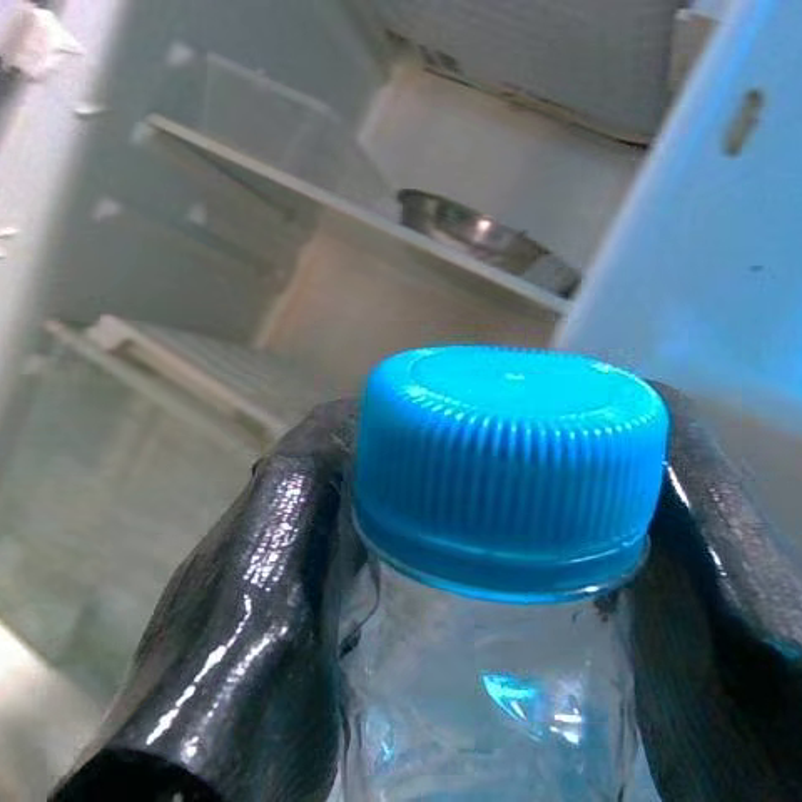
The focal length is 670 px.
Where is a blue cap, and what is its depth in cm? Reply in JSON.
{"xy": [508, 463], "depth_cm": 5.8}
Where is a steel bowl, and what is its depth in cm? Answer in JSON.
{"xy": [441, 218], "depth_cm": 47.0}
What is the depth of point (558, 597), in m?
0.06
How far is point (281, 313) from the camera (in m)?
0.74
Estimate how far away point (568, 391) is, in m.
0.07
